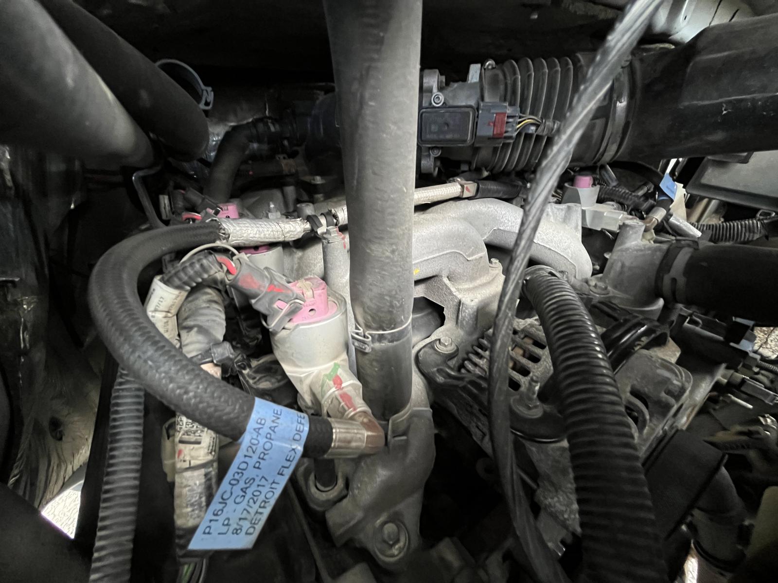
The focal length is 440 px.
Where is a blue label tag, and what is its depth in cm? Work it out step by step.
Position in the image: (253, 478)
Opposite edges: (214, 550), (290, 410)
Span in the image = √((290 - 214)² + (550 - 410)²) = 159 px
True span ≈ 7.8 cm
Depth = focal length × true span / span in the image = 440 × 7.8 / 159 = 21.6 cm
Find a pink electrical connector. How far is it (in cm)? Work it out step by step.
Position in the image: (313, 300)
Opposite edges: (309, 277), (316, 321)
Span in the image = √((316 - 309)² + (321 - 277)²) = 45 px
True span ≈ 3.1 cm
Depth = focal length × true span / span in the image = 440 × 3.1 / 45 = 30.3 cm
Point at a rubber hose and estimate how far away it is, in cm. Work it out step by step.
Position in the image: (159, 351)
Opposite edges: (103, 255), (307, 455)
Span in the image = √((307 - 103)² + (455 - 255)²) = 286 px
True span ≈ 13.0 cm
Depth = focal length × true span / span in the image = 440 × 13.0 / 286 = 20.0 cm
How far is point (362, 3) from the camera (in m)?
0.160
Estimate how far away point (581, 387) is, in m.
0.249
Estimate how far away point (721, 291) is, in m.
0.375
